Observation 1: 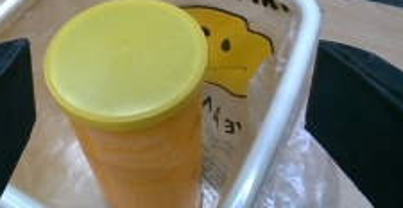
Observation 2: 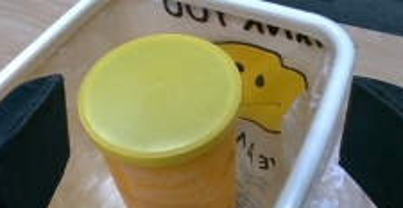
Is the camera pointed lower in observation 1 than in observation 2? Yes.
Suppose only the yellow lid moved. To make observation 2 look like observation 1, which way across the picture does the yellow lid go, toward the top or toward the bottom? Toward the top.
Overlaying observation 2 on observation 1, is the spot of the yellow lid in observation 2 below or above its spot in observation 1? Below.
